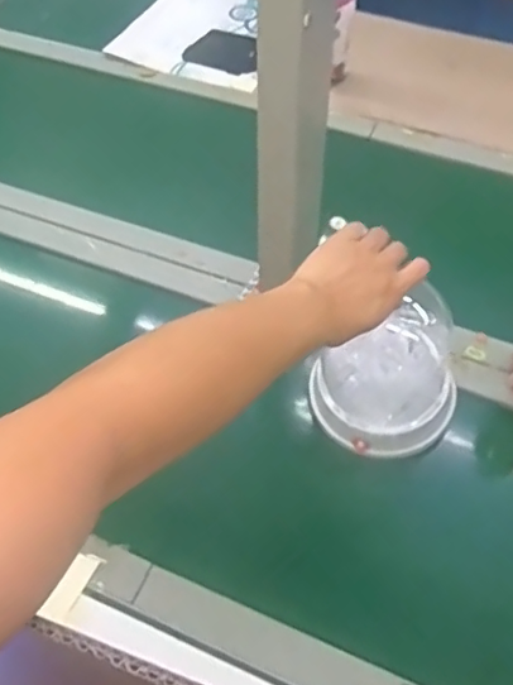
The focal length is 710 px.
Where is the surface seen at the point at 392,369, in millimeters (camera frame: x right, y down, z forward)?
(141, 27, 750)

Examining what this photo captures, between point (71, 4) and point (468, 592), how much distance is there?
3.957 ft

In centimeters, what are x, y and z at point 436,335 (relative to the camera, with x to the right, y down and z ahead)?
(18.9, -0.8, 75.3)

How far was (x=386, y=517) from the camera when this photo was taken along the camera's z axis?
0.845 metres

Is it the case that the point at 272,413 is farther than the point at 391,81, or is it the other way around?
the point at 391,81

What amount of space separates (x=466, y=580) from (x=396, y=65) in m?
0.784

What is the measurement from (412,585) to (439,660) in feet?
0.244

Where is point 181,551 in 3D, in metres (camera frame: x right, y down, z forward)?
(-0.084, 0.233, 0.830)

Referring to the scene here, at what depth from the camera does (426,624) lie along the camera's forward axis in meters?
0.798

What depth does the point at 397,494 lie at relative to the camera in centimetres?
85.4

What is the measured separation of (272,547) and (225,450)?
12.0 cm

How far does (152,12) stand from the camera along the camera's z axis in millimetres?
1237

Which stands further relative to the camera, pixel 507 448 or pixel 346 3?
pixel 346 3

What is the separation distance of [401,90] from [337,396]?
0.620m

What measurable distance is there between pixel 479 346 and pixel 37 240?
0.587 meters

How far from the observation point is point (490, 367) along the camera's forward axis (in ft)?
2.714

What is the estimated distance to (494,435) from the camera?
2.797 ft

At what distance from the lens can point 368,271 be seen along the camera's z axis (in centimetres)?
56.4

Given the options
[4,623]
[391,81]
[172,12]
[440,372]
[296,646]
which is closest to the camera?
[4,623]

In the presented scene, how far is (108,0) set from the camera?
129.4cm

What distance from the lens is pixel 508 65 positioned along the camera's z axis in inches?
46.68

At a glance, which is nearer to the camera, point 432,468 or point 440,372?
point 440,372

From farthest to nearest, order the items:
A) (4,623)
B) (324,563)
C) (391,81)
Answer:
1. (391,81)
2. (324,563)
3. (4,623)
